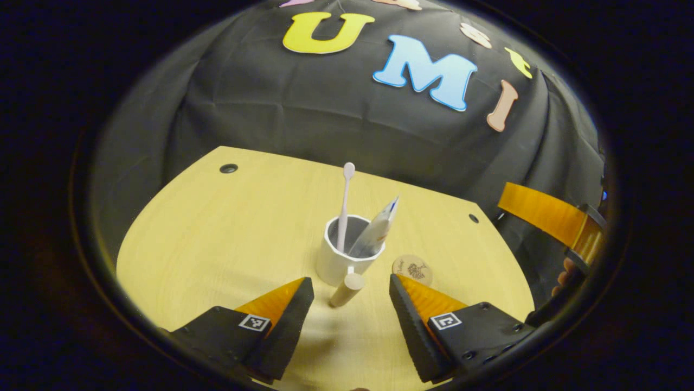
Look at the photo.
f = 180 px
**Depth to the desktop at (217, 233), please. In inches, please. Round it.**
10

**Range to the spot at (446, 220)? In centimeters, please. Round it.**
50

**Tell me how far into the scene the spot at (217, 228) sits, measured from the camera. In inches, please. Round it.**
10

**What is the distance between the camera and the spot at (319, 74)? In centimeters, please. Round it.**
45

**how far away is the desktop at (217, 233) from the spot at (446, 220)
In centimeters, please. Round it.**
62

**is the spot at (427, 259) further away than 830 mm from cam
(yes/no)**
No.

